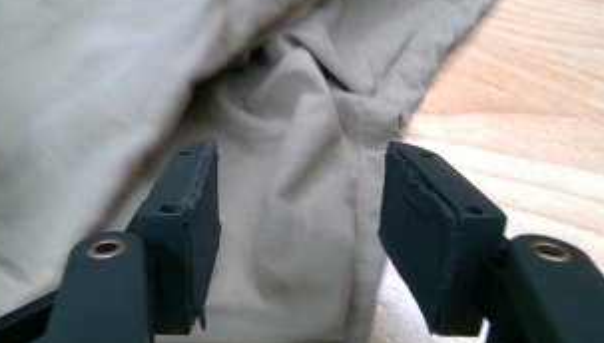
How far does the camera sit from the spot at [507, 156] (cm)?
Approx. 15.5 cm.
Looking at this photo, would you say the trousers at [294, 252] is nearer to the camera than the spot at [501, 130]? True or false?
True.
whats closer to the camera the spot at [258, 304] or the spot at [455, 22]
The spot at [258, 304].
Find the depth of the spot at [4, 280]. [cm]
Approx. 12.6 cm.
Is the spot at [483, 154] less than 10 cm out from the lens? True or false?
False.
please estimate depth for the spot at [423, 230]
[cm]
Approx. 8.5 cm.
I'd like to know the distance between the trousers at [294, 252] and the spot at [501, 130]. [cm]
Approx. 9.2 cm.
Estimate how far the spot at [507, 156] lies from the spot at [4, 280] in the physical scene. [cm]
Approx. 16.9 cm.
